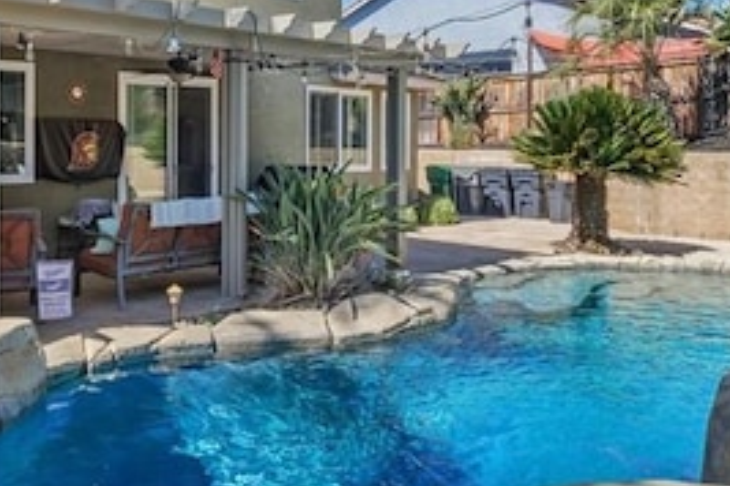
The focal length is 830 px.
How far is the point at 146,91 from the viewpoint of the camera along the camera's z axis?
11680 millimetres

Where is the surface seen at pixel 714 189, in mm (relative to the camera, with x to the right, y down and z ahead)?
(6233, -1113, 16921)

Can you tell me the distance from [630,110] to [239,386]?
9150mm

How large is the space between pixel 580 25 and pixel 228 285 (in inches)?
538

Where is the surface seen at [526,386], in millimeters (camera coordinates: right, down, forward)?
(1319, 1192, 7959)

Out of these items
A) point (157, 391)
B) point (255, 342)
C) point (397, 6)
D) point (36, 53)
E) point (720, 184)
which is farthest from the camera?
point (397, 6)

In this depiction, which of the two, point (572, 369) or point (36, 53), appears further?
point (36, 53)

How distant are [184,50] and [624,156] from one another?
775 cm

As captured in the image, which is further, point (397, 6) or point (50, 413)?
point (397, 6)

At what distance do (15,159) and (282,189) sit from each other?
371cm

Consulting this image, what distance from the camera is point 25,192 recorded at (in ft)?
33.8

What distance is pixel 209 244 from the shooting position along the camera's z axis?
9250 mm

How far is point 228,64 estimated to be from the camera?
874 cm

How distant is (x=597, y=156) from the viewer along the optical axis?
13.8 m

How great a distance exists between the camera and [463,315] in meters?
10.4

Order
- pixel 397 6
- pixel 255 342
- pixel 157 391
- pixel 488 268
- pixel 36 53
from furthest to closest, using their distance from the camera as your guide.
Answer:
pixel 397 6 > pixel 488 268 > pixel 36 53 > pixel 255 342 > pixel 157 391

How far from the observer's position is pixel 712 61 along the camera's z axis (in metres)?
18.6

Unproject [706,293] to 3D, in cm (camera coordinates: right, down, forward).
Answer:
(443, 57, 1256)

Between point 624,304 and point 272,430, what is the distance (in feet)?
21.7

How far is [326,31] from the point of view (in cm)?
932

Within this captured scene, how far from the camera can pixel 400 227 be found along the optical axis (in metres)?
10.0

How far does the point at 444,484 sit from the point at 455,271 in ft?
20.3

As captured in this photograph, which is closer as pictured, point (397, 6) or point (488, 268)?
point (488, 268)
